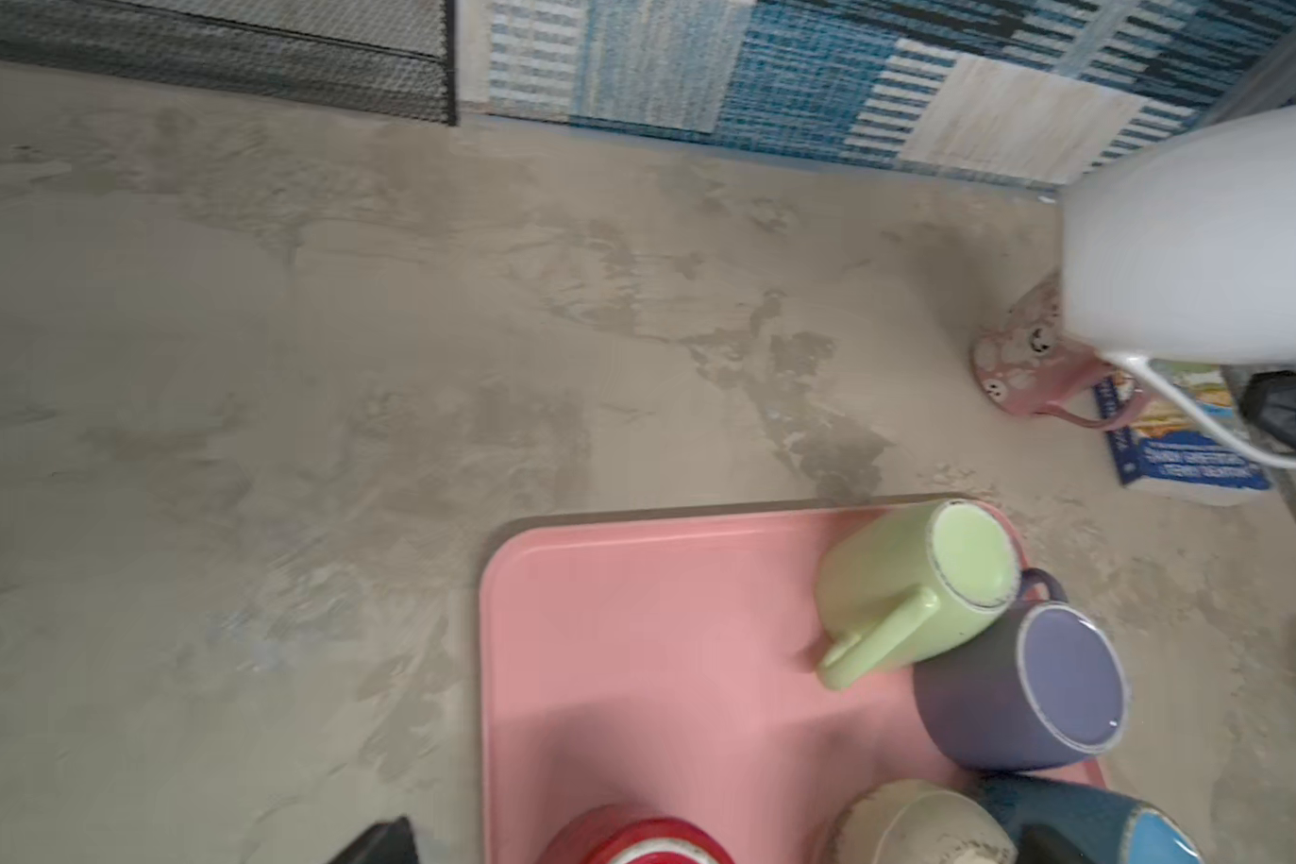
Q1. Which way, right or left in the image, would the blue mug at pixel (1119,828) be shoved if the green mug at pixel (917,581) were pushed straight into it?
A1. right

Q2. If a caption for this image read 'the blue mug at pixel (1119,828) is on the right, the green mug at pixel (917,581) is on the left', would the caption contain an error?
A2. no

